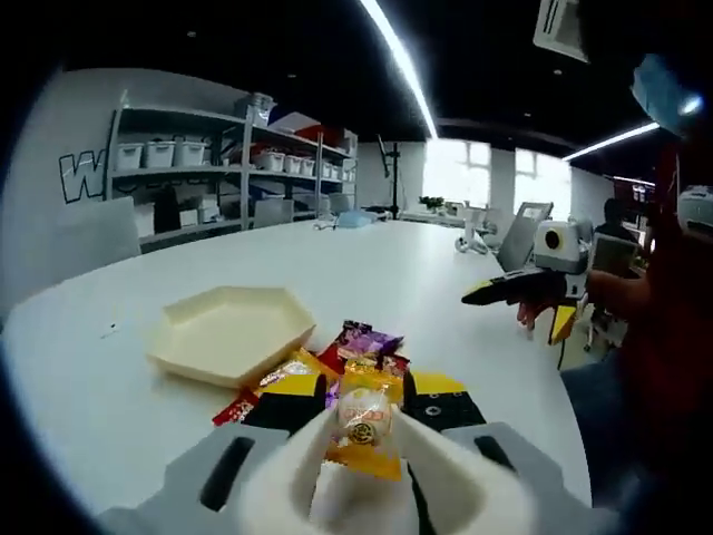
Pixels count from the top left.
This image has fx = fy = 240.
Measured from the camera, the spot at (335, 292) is 0.42 meters away.
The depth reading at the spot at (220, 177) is 2.30 meters.
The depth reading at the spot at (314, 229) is 1.23 meters.
